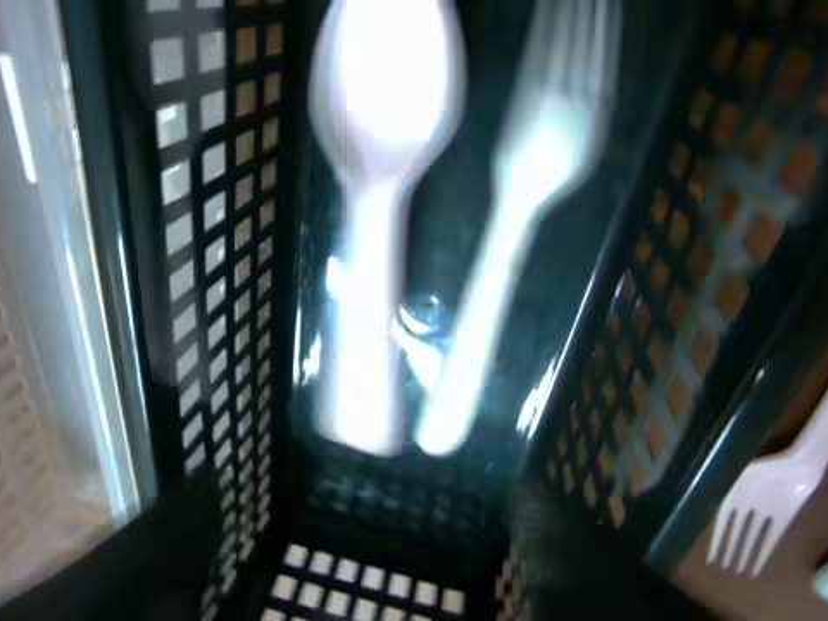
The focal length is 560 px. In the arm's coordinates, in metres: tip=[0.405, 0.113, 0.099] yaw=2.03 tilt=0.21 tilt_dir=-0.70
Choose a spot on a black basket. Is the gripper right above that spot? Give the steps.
Black basket: at (766, 88)
Spot straight below the gripper: (432, 256)
Gap right in the image: about 0.065 m
Gap up in the image: about 0.062 m
Image right, in the arm's axes = (cos(yaw), sin(yaw)) = (cos(2.03), sin(2.03)) = (-0.443, 0.896)
Image up, in the arm's axes = (-sin(yaw), cos(yaw)) = (-0.896, -0.443)
Move = gap right * image right + gap up * image up = 0.065 * (-0.443, 0.896) + 0.062 * (-0.896, -0.443) = (-0.084, 0.031) m
Goal = tip + move = (0.405, 0.113) + (-0.084, 0.031) = (0.321, 0.144) m
Distance to move = sqrt((-0.084)^2 + 0.031^2) = 0.090 m
Lined up (within 0.02 m)? 0.090 >= 0.02, so no
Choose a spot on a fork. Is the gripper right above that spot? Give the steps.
Fork: at (778, 482)
Spot straight below the gripper: (432, 256)
Gap right in the image: about 0.127 m
Gap up in the image: about -0.071 m
Image right, in the arm's axes = (cos(yaw), sin(yaw)) = (cos(2.03), sin(2.03)) = (-0.443, 0.896)
Image up, in the arm's axes = (-sin(yaw), cos(yaw)) = (-0.896, -0.443)
Move = gap right * image right + gap up * image up = 0.127 * (-0.443, 0.896) + (-0.071) * (-0.896, -0.443) = (0.007, 0.145) m
Goal = tip + move = (0.405, 0.113) + (0.007, 0.145) = (0.412, 0.258) m
Distance to move = sqrt(0.007^2 + 0.145^2) = 0.145 m
Lined up (within 0.02 m)? 0.145 >= 0.02, so no
